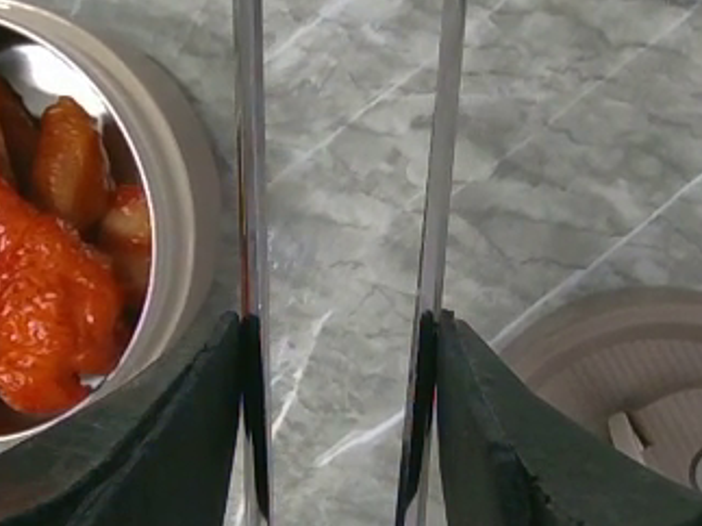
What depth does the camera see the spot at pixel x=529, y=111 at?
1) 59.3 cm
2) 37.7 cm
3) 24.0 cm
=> 3
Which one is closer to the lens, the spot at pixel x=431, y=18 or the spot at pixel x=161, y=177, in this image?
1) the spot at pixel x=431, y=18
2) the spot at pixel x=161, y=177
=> 2
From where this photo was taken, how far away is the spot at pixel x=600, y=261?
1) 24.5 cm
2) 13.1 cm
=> 1
